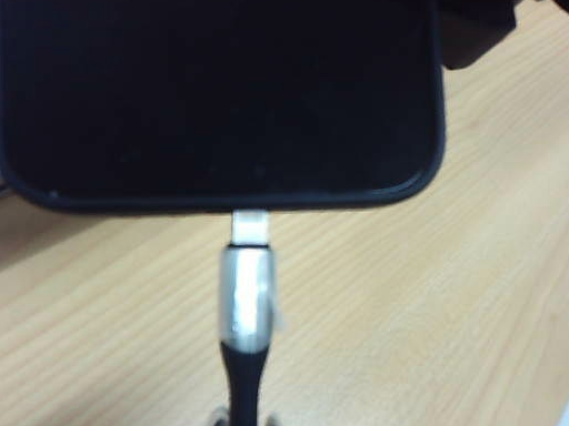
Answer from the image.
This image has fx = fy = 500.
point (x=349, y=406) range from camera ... 7.0 in
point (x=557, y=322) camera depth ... 10.2 in
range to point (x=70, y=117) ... 3.3 in
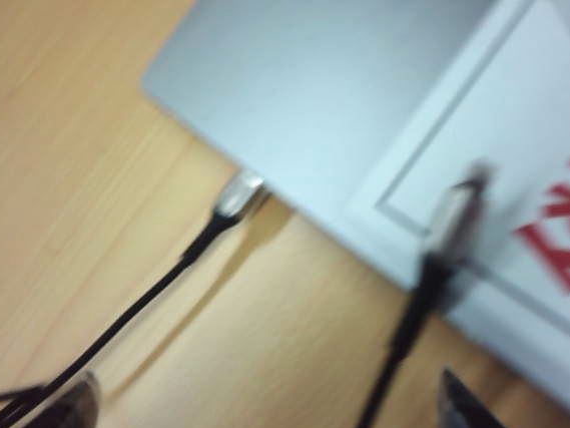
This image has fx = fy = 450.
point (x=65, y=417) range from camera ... 3.2 in
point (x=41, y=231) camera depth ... 9.8 in
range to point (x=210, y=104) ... 7.0 in
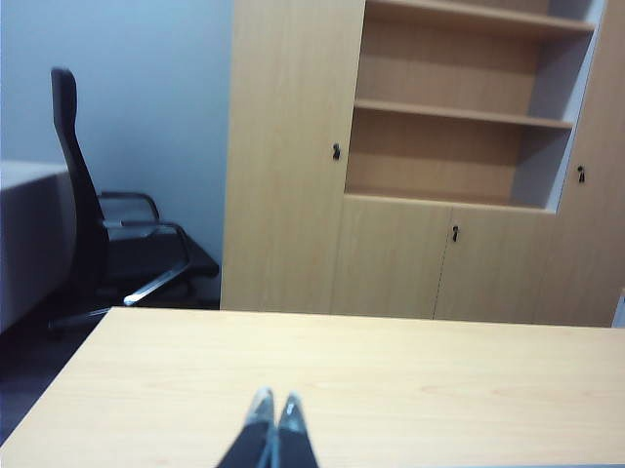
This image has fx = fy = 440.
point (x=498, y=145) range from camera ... 96.3 in
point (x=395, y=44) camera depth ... 88.0 in
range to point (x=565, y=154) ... 81.6 in
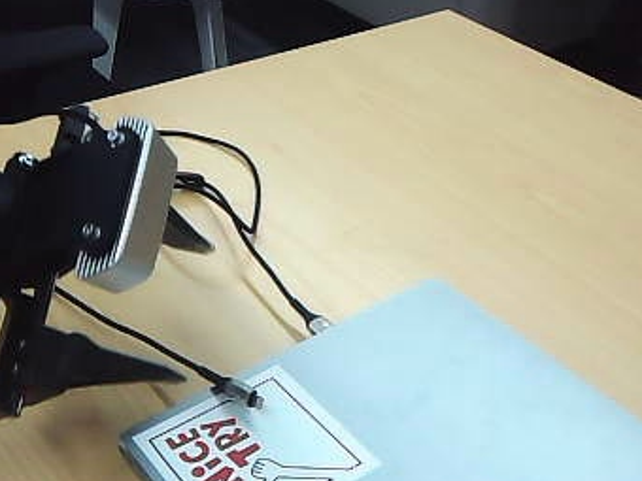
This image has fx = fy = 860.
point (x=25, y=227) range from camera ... 15.7 in
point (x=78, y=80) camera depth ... 52.0 in
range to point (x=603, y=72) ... 84.8 in
